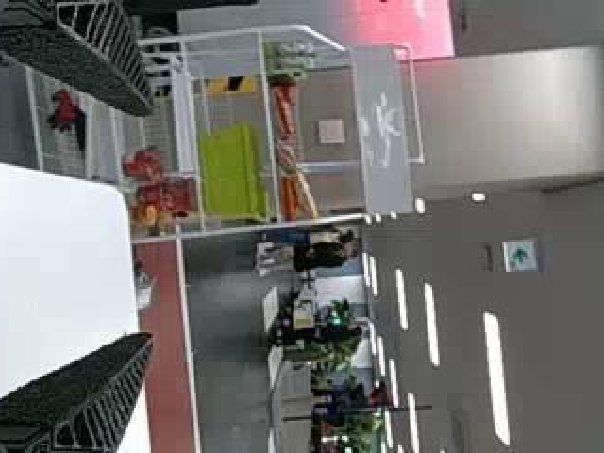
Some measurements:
foreground pick, the spot at pixel column 119, row 278 vs the spot at pixel column 544, row 416:
the spot at pixel column 119, row 278
depth at the spot at pixel column 576, row 180:
7.4 ft
depth to the spot at pixel column 199, row 310:
11.6 ft
est. distance the spot at pixel column 576, row 180 to the spot at pixel column 476, row 83:
2.7 ft
real distance the spot at pixel column 199, row 310 to the spot at pixel column 201, row 184:
7.2 ft
the spot at pixel column 476, row 83 vs the spot at pixel column 201, row 184 farther:
the spot at pixel column 476, row 83
the spot at pixel column 482, row 157 / the spot at pixel column 119, row 278 distance:
6.6 ft
